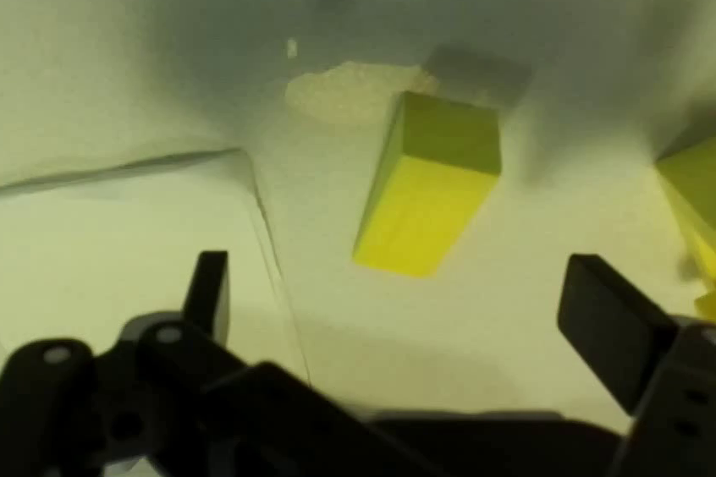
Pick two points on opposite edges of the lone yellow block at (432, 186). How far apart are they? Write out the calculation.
True span ~ 5.9 cm
Endpoints: (406, 274), (459, 101)
Span in pixels = sqrt((459 - 406)**2 + (274 - 101)**2) = 181 px
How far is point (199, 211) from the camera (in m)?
0.215
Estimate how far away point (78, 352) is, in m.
0.109
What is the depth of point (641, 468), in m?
0.075
